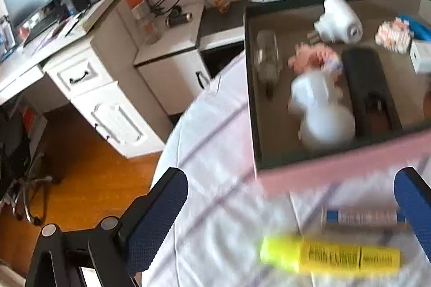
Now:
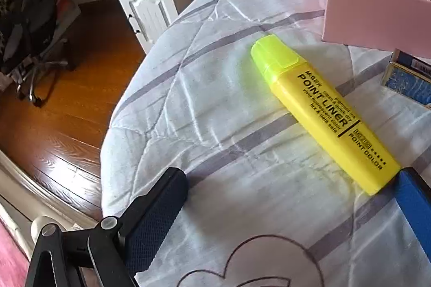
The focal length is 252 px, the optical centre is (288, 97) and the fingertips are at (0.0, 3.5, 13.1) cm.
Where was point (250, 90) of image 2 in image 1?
[231, 261]
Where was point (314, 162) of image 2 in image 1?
out of view
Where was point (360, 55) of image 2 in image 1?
[301, 204]
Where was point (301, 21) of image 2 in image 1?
[247, 181]
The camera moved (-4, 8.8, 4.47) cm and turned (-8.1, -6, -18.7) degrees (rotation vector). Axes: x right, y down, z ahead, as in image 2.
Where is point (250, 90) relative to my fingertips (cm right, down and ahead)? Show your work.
In image 1: (231, 261)
Lens distortion: too large to triangulate
Depth ≈ 13.4 cm
Right of the camera = (x − centre x) × depth ÷ focal length = (250 − 288) × 13.4 ÷ 252 = -2.0 cm
Down from the camera = (y − centre y) × depth ÷ focal length = (90 − 97) × 13.4 ÷ 252 = -0.4 cm
From the fingertips = (right, down, depth) − fingertips = (-2.0, -0.4, 13.4) − (0.0, 3.5, 13.1) = (-2.0, -3.9, 0.3) cm
Would the fingertips close on that exact spot? no
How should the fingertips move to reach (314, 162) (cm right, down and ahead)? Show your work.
In image 1: out of view, so can't triangulate
Depth ≈ 11.2 cm
Right of the camera = (x − centre x) × depth ÷ focal length = (314 − 288) × 11.2 ÷ 252 = 1.2 cm
Down from the camera = (y − centre y) × depth ÷ focal length = (162 − 97) × 11.2 ÷ 252 = 2.9 cm
From the fingertips = (right, down, depth) − fingertips = (1.2, 2.9, 11.2) − (0.0, 3.5, 13.1) = (1.2, -0.6, -1.9) cm
Would the fingertips close on that exact spot? yes
